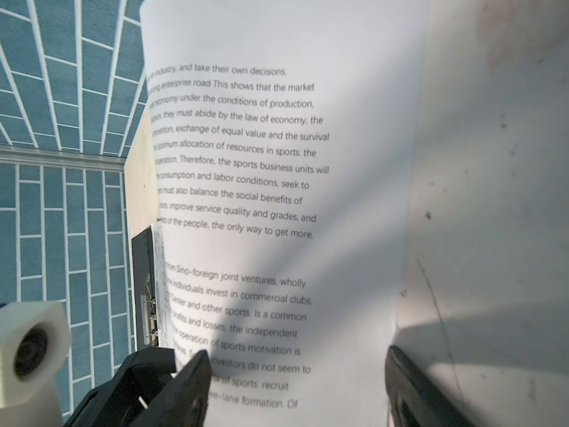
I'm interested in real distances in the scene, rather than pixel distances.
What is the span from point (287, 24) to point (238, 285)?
97mm

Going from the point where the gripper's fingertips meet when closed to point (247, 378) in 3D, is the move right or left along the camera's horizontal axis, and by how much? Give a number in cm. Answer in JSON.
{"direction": "left", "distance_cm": 1.8}

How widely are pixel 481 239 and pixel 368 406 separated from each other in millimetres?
75

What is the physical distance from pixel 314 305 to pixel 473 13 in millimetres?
105

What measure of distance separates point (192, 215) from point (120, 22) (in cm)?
37.6

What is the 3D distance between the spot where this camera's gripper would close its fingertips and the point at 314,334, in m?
0.013

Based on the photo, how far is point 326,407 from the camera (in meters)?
0.095

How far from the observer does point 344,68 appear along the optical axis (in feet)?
0.293

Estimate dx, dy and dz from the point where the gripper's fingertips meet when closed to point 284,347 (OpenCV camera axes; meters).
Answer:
(-0.003, -0.003, 0.004)

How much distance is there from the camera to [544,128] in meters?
0.060

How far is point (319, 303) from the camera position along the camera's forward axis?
94mm

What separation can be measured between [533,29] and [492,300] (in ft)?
0.230

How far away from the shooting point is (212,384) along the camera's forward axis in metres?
0.099

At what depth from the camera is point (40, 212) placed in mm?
619

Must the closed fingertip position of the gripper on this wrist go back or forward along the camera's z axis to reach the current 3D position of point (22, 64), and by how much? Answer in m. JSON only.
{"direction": "forward", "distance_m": 0.289}

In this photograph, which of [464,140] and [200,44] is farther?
[200,44]

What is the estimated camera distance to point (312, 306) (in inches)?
3.73

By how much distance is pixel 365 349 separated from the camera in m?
0.092

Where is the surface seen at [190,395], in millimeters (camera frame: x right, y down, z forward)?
(-29, 53, 74)

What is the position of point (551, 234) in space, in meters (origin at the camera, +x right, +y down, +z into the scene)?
(0.069, 0.005, 0.058)

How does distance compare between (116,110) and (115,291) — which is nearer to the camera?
(116,110)

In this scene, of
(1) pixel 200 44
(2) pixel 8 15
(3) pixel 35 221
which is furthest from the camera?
(3) pixel 35 221

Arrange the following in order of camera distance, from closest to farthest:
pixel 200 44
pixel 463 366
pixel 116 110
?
pixel 463 366 → pixel 200 44 → pixel 116 110

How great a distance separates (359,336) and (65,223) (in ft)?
2.669

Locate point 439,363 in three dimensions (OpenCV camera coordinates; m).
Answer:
(0.053, 0.048, 0.078)

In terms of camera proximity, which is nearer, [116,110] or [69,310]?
[116,110]

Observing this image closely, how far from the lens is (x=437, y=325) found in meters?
0.078
